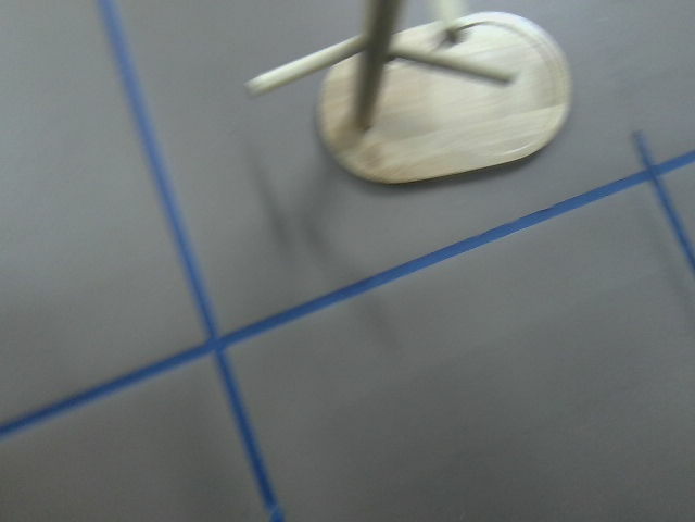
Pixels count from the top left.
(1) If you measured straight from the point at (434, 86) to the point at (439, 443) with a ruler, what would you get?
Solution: 12.0 inches
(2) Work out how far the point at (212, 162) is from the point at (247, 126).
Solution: 1.7 inches
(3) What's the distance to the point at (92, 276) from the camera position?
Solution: 16.1 inches
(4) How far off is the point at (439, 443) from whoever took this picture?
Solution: 15.5 inches
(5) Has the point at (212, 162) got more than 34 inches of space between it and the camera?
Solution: no
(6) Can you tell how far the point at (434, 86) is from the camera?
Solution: 17.8 inches
